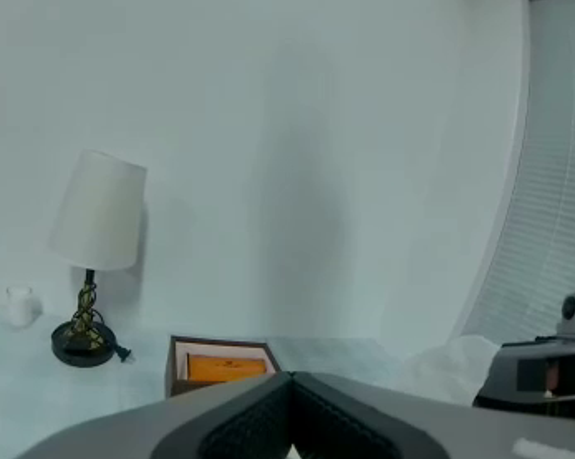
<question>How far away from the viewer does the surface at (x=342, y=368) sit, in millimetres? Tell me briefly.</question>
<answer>Somewhere near 647 mm.</answer>
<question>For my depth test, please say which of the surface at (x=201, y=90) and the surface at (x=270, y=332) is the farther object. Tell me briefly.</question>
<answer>The surface at (x=270, y=332), by depth.</answer>
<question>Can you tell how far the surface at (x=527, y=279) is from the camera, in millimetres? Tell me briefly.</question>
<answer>526 mm.</answer>
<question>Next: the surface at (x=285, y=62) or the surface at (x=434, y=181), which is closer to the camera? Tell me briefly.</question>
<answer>The surface at (x=285, y=62), it seems.</answer>
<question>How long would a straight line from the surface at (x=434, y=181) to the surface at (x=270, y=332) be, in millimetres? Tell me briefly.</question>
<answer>Estimated: 801 mm.</answer>
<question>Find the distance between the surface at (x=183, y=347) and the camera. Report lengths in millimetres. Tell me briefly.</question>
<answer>Its depth is about 414 mm.</answer>
